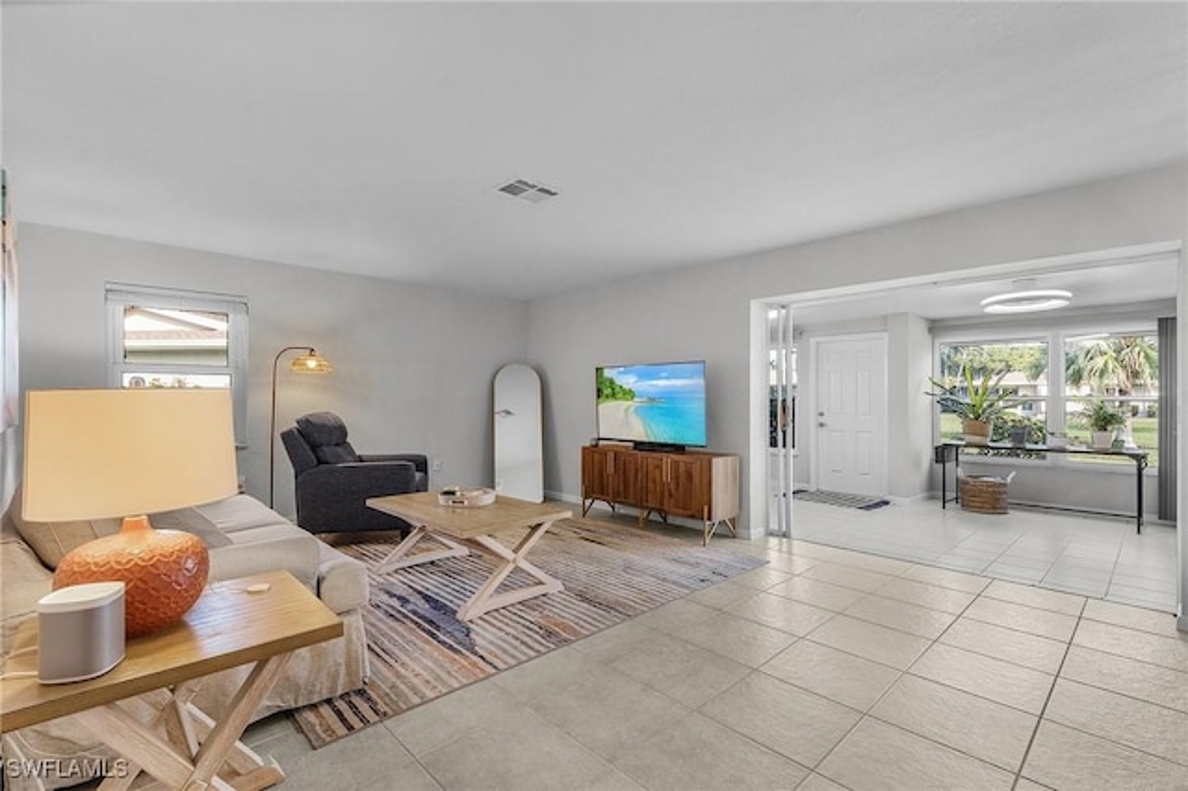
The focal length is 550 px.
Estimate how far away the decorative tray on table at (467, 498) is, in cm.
337.5
